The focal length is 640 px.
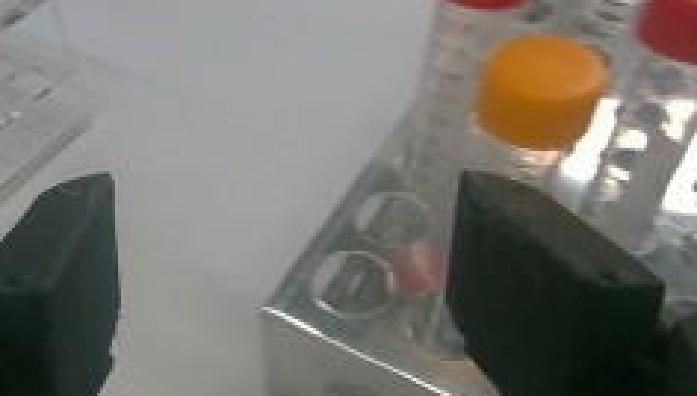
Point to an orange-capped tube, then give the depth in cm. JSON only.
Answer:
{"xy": [541, 93], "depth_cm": 11.6}

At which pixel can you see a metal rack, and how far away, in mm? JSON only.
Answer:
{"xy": [438, 391], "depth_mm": 137}

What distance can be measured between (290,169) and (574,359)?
21.5cm

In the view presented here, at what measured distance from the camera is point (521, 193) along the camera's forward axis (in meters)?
0.10

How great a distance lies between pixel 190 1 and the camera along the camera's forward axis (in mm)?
385

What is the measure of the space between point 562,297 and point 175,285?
0.18 m

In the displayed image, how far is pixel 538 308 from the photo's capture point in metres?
0.09

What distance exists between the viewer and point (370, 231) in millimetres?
167

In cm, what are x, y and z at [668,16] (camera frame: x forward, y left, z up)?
(13.0, -5.7, 3.3)

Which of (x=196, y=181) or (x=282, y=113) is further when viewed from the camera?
(x=282, y=113)

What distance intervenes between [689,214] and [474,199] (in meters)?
0.10

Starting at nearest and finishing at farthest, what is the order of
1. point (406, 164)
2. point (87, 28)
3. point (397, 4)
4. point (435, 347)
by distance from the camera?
1. point (435, 347)
2. point (406, 164)
3. point (87, 28)
4. point (397, 4)

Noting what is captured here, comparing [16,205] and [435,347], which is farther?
[16,205]

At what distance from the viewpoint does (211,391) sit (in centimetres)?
20.7

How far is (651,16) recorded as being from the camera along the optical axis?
5.24 inches

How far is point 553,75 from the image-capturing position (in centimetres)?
11.9

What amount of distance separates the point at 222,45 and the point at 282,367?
236 millimetres

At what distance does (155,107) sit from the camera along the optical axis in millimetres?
311

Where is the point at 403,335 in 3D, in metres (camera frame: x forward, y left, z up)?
(0.147, -0.012, -0.031)
